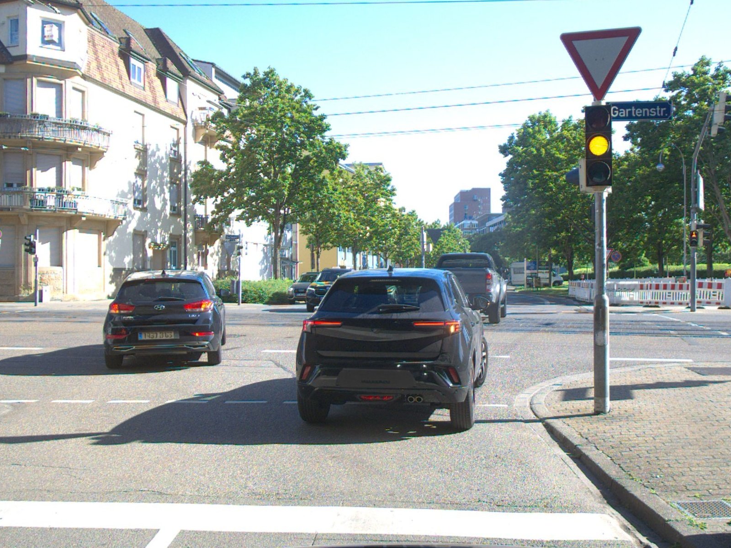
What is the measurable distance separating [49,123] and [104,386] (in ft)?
95.7

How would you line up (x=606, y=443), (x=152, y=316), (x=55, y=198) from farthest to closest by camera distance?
(x=55, y=198) > (x=152, y=316) > (x=606, y=443)

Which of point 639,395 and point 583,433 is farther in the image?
point 639,395

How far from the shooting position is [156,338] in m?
11.1

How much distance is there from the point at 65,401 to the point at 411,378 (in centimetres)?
483

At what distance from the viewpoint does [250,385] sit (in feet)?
32.9

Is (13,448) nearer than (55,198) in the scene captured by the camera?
Yes

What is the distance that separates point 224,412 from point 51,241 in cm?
3225

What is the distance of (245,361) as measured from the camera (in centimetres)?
1231

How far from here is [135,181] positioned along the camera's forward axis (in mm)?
43399

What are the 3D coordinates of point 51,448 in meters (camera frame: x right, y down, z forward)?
(-2.82, 1.50, 6.72)

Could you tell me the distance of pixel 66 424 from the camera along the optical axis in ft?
25.4

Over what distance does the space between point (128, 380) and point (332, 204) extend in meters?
36.7

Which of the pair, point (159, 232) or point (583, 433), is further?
point (159, 232)

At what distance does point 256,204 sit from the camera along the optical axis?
42328 mm

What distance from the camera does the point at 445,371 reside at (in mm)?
6644

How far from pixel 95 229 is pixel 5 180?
4.89 m

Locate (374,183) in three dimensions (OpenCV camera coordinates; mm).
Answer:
(818, -7677, 65635)

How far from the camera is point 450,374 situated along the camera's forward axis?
6.74m

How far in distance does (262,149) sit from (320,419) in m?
36.6

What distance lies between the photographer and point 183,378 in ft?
35.8

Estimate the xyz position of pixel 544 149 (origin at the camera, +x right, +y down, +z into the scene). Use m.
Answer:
(11.81, -7.84, 48.20)

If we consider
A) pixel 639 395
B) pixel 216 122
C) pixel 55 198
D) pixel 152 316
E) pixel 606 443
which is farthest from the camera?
pixel 216 122
